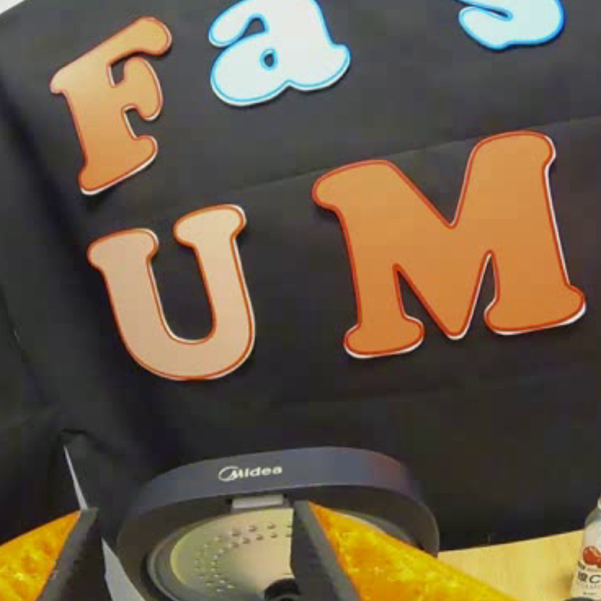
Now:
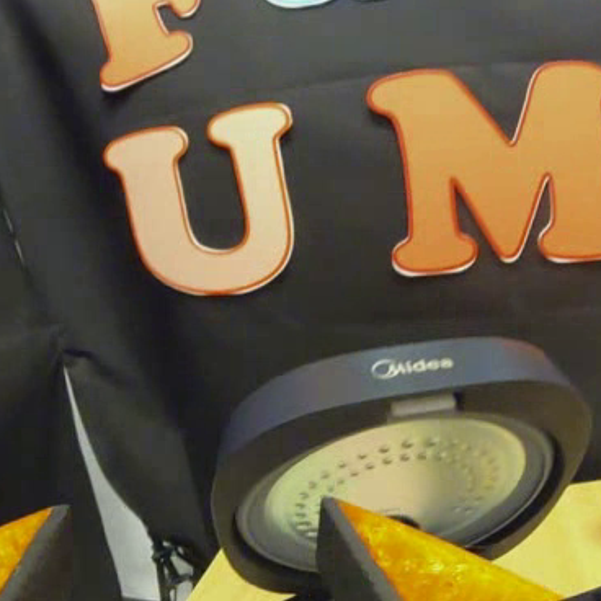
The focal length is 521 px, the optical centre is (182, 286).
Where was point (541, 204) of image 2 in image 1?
[484, 282]
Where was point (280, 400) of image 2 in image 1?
[161, 489]
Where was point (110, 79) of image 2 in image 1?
[87, 183]
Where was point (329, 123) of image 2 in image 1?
[280, 219]
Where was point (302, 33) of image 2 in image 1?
[254, 130]
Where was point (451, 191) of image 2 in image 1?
[395, 278]
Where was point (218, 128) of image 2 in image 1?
[182, 229]
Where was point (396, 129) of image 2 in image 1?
[341, 223]
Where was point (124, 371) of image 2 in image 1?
[119, 446]
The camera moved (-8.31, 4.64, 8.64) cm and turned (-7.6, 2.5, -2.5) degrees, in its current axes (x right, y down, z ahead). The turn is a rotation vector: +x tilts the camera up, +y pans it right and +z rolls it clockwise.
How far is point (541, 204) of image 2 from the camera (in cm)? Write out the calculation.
Match in image 1: (484, 282)
Lens distortion: too large to triangulate
Estimated depth ~ 57.1 cm
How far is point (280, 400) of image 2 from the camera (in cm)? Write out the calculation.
Match in image 1: (161, 489)
Lens distortion: too large to triangulate
Estimated depth ~ 23.6 cm
